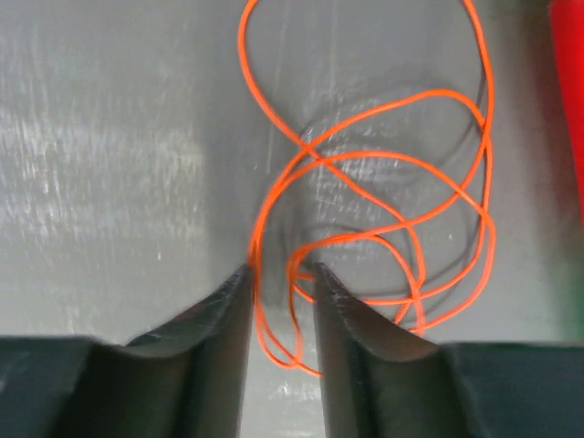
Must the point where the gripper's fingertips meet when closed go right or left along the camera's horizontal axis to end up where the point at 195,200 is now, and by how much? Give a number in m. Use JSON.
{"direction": "left", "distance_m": 0.033}

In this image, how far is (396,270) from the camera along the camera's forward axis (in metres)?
0.160

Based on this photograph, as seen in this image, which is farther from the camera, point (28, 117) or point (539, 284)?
point (539, 284)

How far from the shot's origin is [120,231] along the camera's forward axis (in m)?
0.140

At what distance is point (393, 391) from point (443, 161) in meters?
0.115

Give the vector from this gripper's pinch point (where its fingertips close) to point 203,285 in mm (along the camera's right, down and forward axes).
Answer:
(-35, 7, 5)

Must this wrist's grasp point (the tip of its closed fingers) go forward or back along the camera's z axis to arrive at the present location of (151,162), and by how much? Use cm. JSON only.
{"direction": "back", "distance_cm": 1.8}

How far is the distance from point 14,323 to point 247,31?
0.154m

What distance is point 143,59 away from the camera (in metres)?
0.117

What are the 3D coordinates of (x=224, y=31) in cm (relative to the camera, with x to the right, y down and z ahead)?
(-2.2, -6.2, 11.6)

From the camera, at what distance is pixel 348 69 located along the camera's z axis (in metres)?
0.124

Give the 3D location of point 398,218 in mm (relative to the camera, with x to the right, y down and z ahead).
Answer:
(44, -1, 149)

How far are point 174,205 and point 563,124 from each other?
0.510 ft

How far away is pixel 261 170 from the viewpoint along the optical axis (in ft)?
0.445

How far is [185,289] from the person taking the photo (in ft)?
0.505

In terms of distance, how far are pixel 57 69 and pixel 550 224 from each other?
203mm

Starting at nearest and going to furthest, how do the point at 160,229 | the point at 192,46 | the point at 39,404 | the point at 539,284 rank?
the point at 39,404
the point at 192,46
the point at 160,229
the point at 539,284

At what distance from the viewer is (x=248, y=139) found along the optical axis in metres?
0.131

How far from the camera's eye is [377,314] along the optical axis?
9.3 centimetres

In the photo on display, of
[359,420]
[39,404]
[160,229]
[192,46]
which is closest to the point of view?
[39,404]

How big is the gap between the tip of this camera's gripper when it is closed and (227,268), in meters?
0.024

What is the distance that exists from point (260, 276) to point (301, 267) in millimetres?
18

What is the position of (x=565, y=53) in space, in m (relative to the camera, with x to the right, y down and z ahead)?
(0.078, -0.048, 0.101)

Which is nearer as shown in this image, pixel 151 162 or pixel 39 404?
pixel 39 404

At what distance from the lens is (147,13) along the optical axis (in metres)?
0.112

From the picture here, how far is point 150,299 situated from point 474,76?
6.17 inches

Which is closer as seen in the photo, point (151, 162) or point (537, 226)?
point (151, 162)
